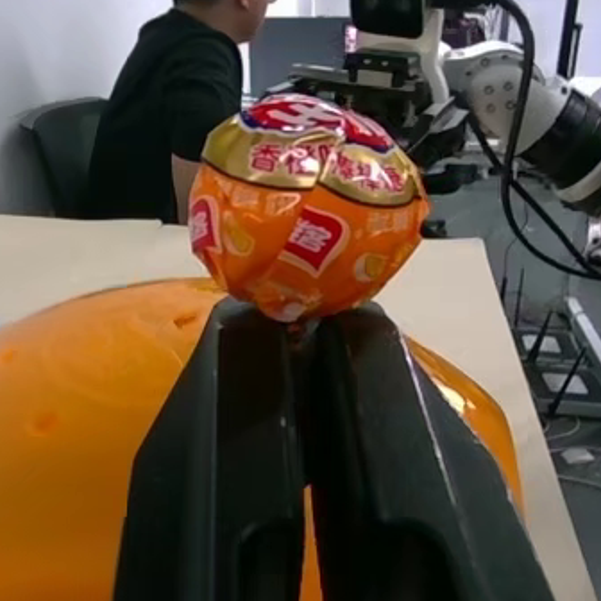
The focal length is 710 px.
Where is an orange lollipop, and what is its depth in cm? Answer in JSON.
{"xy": [306, 197], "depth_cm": 7.5}
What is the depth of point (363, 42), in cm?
38.3
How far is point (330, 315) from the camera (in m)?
0.080
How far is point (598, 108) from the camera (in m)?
0.421
